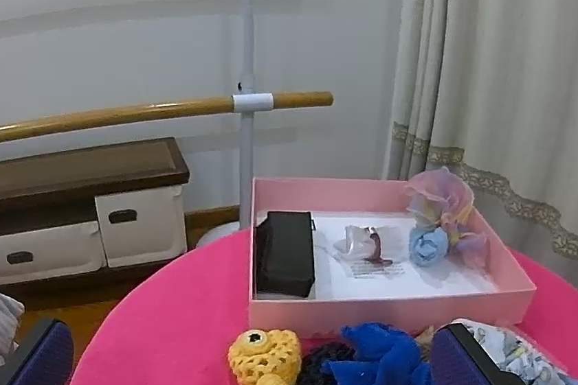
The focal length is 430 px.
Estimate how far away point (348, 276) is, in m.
0.45
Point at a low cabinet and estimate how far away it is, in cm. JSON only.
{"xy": [56, 217], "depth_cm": 136.5}
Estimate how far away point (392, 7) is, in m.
1.70
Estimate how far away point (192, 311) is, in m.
0.40
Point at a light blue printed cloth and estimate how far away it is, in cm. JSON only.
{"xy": [533, 372], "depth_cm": 26.1}
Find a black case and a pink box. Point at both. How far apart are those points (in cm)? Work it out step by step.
Black case: at (282, 253), depth ≈ 44.2 cm
Pink box: at (385, 313), depth ≈ 35.6 cm
Offset across the image ≈ 9.7 cm
Depth offset = 44.2 − 35.6 = 8.6 cm
Total distance = √(offset across the image² + depth offset²) = √(9.7² + 8.6²) = 13.0 cm
